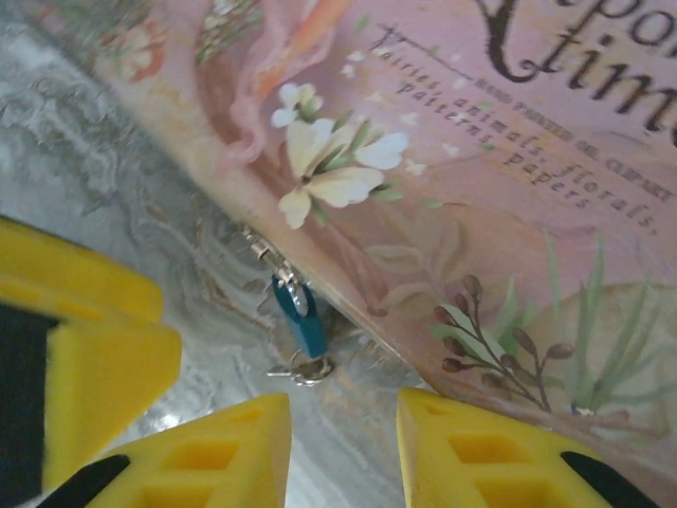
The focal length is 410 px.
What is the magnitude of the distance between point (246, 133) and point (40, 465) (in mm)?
82

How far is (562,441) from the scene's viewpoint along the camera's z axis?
0.066 meters

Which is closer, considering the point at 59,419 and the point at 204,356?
the point at 59,419

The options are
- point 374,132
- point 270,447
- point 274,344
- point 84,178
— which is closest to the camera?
point 270,447

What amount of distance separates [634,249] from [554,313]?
18mm

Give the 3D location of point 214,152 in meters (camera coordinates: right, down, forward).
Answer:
(-0.031, -0.025, 0.103)

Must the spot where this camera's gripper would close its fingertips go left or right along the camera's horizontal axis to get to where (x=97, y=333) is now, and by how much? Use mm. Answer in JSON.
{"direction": "left", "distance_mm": 51}

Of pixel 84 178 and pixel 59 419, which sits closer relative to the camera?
pixel 59 419

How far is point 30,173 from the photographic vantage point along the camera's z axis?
0.733 feet

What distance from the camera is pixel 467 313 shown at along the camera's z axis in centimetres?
8.1

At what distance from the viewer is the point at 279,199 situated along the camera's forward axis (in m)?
0.096

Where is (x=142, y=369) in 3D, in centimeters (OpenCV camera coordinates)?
(-4.8, 2.8, 9.9)

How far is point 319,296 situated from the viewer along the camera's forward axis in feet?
0.585

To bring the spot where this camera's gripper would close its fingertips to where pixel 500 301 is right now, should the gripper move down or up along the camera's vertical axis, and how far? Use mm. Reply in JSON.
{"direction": "up", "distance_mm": 26}

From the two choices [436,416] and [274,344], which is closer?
[436,416]

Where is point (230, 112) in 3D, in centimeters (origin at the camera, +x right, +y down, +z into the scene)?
(-2.7, -3.5, 10.3)

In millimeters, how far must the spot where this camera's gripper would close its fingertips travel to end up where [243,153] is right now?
65

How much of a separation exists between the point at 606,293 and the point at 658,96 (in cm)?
3.9

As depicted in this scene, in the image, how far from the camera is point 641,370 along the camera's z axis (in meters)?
0.072

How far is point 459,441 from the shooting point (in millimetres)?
71

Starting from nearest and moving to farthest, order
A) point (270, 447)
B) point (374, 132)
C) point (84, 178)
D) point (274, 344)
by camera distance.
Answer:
point (270, 447), point (374, 132), point (274, 344), point (84, 178)

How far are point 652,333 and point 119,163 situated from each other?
229 millimetres

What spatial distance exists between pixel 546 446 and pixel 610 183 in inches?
1.92

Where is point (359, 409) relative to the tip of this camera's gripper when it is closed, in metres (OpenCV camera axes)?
(0.007, 0.027, 0.072)

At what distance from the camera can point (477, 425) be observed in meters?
0.073

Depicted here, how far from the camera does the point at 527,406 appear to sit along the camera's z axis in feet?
0.247

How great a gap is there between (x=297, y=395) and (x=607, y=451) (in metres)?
0.122
